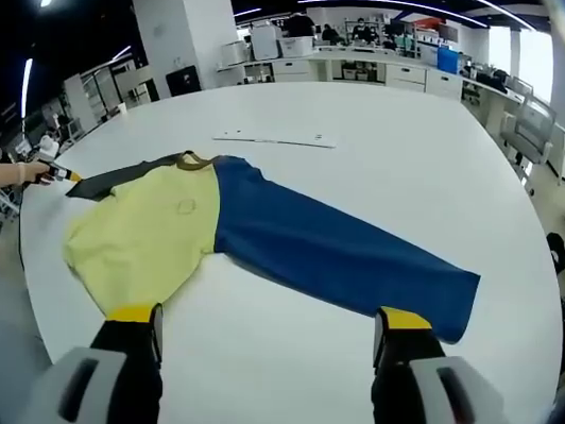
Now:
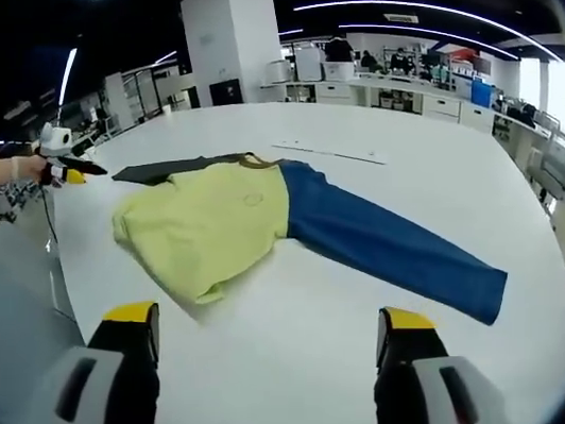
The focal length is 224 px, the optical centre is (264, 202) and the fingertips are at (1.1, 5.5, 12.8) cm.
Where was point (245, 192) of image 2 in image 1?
[179, 200]
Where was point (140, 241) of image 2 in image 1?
[83, 270]
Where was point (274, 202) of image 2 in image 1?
[205, 209]
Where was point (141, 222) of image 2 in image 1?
[83, 249]
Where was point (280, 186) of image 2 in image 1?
[213, 189]
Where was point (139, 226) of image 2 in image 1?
[81, 254]
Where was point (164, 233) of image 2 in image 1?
[102, 258]
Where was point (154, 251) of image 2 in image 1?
[93, 280]
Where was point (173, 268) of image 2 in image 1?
[110, 297]
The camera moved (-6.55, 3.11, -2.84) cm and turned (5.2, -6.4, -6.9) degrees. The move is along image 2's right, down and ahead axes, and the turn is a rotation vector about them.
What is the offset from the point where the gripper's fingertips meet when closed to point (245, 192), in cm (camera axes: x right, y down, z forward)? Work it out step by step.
In image 1: (179, 200)
Lens distortion: too large to triangulate
Estimated depth ≈ 37.3 cm
Right of the camera = (x − centre x) × depth ÷ focal length = (245 − 264) × 37.3 ÷ 224 = -3.2 cm
Down from the camera = (y − centre y) × depth ÷ focal length = (192 − 202) × 37.3 ÷ 224 = -1.7 cm
From the fingertips = (right, down, depth) − fingertips = (-3.2, -1.7, 37.3) − (1.1, 5.5, 12.8) = (-4.3, -7.2, 24.5) cm
Between the fingers? no
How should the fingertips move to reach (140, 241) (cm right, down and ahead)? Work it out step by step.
In image 1: (83, 270)
Lens distortion: too large to triangulate
Estimated depth ≈ 28.0 cm
Right of the camera ≈ -17.6 cm
Down from the camera ≈ 5.5 cm
From the fingertips = (right, down, depth) − fingertips = (-17.6, 5.5, 28.0) − (1.1, 5.5, 12.8) = (-18.7, 0.0, 15.2) cm
Between the fingers? no
